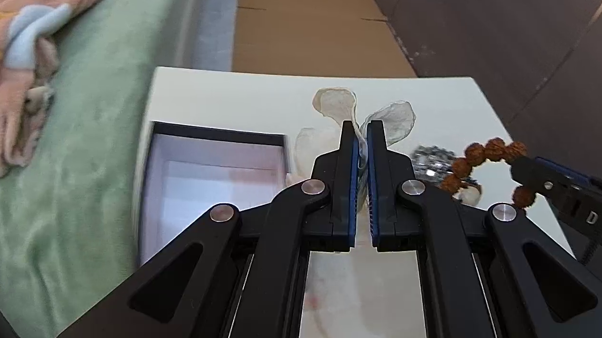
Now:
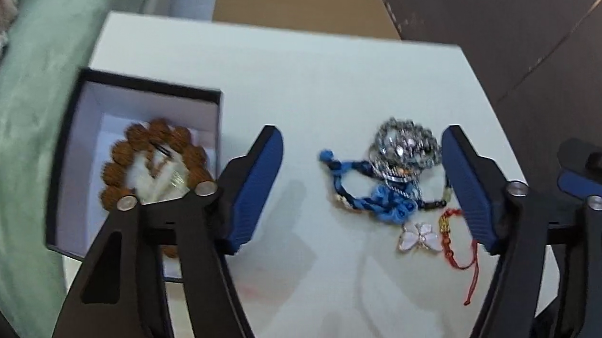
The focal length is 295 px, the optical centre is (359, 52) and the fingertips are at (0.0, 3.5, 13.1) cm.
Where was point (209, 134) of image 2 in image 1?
[276, 174]
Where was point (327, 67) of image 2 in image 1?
[361, 106]
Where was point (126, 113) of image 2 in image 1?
[193, 159]
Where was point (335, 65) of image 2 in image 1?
[368, 104]
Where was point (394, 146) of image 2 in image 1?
[425, 169]
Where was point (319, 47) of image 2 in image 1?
[352, 89]
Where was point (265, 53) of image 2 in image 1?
[307, 98]
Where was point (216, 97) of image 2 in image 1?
[280, 140]
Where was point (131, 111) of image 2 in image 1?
[198, 158]
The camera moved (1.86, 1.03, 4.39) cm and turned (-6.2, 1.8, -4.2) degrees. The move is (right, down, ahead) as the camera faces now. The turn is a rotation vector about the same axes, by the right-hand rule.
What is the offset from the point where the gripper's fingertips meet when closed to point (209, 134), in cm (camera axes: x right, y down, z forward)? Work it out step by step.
Same point in image 1: (276, 174)
Lens distortion: too large to triangulate
Depth by eye ≈ 18.8 cm
Right of the camera ≈ -10.9 cm
Down from the camera ≈ 5.9 cm
Offset = (right, down, depth) - fingertips = (-10.9, 5.9, 18.8) - (0.0, 3.5, 13.1) = (-10.9, 2.4, 5.7) cm
Between the fingers? no
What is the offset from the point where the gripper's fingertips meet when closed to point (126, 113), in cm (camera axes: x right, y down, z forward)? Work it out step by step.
Same point in image 1: (193, 159)
Lens distortion: too large to triangulate
Depth by eye ≈ 15.6 cm
Right of the camera ≈ -16.5 cm
Down from the camera ≈ 4.3 cm
Offset = (right, down, depth) - fingertips = (-16.5, 4.3, 15.6) - (0.0, 3.5, 13.1) = (-16.5, 0.8, 2.5) cm
Between the fingers? no
